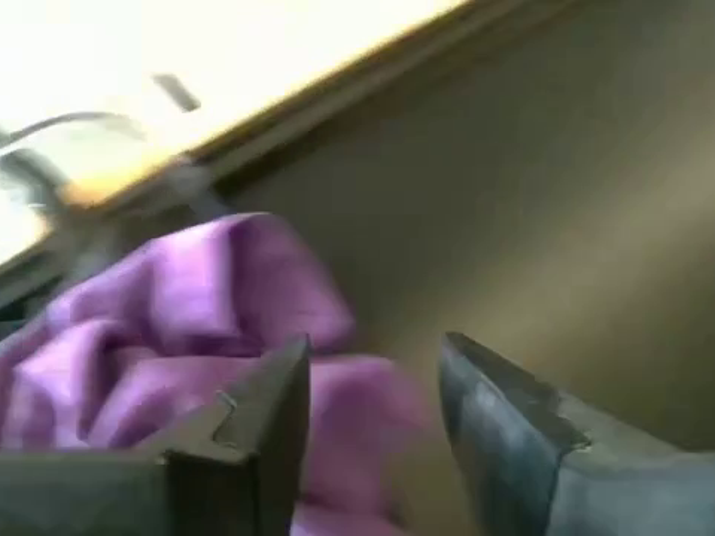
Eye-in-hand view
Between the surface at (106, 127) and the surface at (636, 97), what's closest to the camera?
The surface at (106, 127)

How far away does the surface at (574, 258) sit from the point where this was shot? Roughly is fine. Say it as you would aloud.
Twenty-six centimetres

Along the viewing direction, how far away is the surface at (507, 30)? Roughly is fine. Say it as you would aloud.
Twenty-nine centimetres

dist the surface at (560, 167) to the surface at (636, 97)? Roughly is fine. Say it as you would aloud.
Seven centimetres

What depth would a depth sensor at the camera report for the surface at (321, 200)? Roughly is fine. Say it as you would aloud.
Twenty-five centimetres

